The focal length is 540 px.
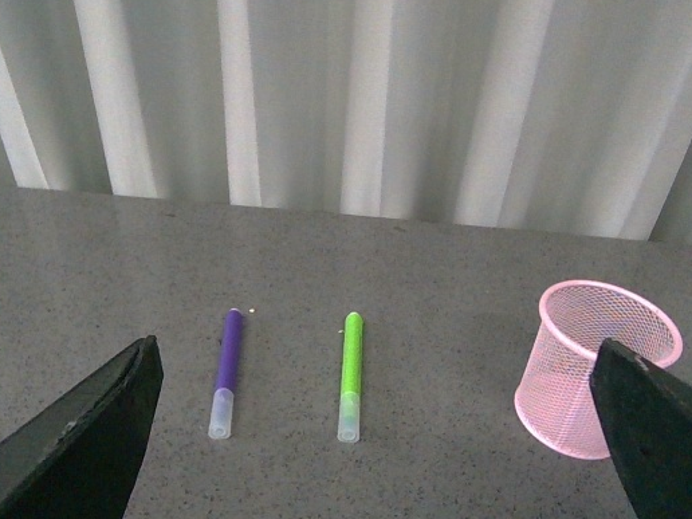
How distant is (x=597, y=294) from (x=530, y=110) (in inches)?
10.40

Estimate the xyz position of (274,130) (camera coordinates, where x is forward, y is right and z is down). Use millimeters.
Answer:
(627, -85, -152)

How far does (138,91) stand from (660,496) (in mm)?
637

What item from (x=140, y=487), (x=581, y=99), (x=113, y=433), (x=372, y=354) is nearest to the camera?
(x=113, y=433)

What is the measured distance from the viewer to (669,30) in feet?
1.790

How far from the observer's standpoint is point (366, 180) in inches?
25.61

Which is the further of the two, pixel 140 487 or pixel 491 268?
pixel 491 268

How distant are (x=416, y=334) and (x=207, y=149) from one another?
0.378 m

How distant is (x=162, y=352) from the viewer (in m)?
0.451

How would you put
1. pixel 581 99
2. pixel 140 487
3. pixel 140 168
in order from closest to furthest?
pixel 140 487 < pixel 581 99 < pixel 140 168

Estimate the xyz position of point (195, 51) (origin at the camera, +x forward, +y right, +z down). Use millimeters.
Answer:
(615, -178, -245)

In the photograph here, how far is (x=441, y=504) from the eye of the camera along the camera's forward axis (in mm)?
353

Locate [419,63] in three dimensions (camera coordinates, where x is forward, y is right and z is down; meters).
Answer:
(0.575, 0.079, -0.211)

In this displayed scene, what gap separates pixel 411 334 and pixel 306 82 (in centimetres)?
32.3

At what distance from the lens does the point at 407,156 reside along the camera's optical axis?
0.637m

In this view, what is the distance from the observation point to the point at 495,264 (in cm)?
60.5

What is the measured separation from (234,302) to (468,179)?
32.6 cm

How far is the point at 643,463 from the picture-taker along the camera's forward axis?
8.8 cm

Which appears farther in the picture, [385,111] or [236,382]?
[385,111]

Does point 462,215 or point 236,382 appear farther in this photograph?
point 462,215

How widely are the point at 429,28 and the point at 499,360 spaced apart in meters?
0.343

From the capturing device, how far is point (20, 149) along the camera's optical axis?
0.652 m

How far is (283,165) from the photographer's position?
2.166 feet
